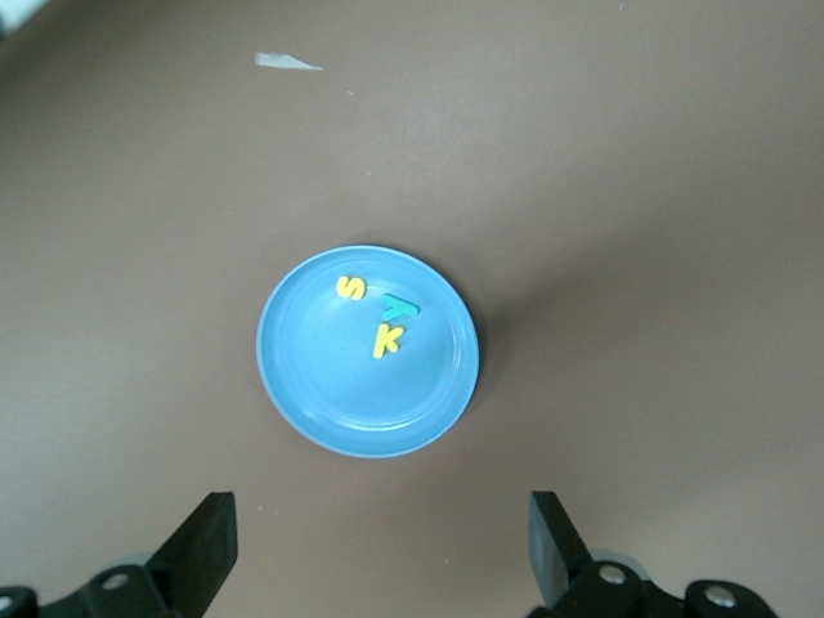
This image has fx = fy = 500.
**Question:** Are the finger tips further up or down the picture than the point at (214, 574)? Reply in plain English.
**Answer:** The finger tips are further up in the picture.

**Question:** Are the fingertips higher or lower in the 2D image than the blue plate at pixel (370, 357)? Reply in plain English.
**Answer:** The fingertips are lower in the 2D image.

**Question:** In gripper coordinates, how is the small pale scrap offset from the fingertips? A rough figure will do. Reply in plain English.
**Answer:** Your fingertips get to the small pale scrap if you move the hand 105 mm to the left, 248 mm up and 266 mm forward.

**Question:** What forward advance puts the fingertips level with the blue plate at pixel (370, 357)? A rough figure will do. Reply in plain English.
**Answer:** The along-axis distance from the fingertips to the blue plate works out to 293 mm.

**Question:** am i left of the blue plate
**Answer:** No.

